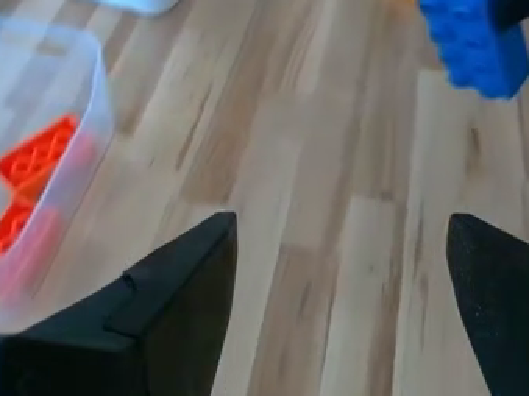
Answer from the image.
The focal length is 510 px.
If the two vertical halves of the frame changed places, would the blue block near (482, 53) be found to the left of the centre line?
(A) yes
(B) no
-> A
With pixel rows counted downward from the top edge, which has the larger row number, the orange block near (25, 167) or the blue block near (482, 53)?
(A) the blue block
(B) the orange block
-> B
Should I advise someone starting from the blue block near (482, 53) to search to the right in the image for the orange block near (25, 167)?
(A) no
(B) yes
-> A
